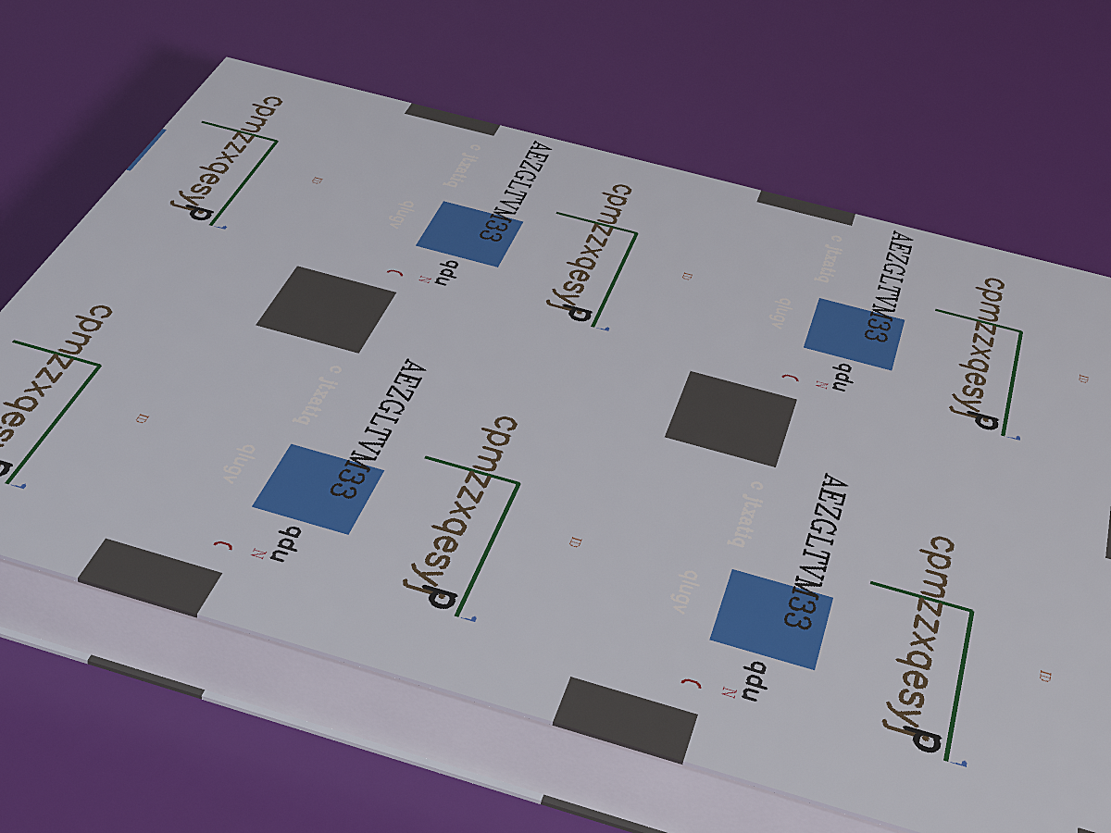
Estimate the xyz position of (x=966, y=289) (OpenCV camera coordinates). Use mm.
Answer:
(92, -29, 408)

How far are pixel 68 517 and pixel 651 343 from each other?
0.125 meters

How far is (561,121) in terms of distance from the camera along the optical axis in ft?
1.593

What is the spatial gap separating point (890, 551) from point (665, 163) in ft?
0.539

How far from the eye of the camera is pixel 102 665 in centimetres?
33.4

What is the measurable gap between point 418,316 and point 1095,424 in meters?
0.142

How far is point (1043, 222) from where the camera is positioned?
47.2cm

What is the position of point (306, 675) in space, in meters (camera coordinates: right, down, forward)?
(-0.044, 0.046, 0.320)

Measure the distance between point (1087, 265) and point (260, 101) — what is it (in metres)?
0.210

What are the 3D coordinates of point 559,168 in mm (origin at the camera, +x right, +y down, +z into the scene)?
(1, -58, 428)

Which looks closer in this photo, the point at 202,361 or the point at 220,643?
the point at 220,643

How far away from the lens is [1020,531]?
351 mm

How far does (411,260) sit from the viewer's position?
1.300 feet

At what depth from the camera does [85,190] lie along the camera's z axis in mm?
443

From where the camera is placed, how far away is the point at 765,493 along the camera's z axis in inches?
13.86

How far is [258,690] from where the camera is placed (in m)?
0.327

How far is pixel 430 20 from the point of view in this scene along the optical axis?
20.40 inches

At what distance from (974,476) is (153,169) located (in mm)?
194

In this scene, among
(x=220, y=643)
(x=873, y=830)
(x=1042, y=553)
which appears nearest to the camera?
(x=873, y=830)

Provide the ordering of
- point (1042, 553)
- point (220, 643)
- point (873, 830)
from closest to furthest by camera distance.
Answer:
point (873, 830) < point (220, 643) < point (1042, 553)

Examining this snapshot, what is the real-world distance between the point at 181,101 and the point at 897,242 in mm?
190
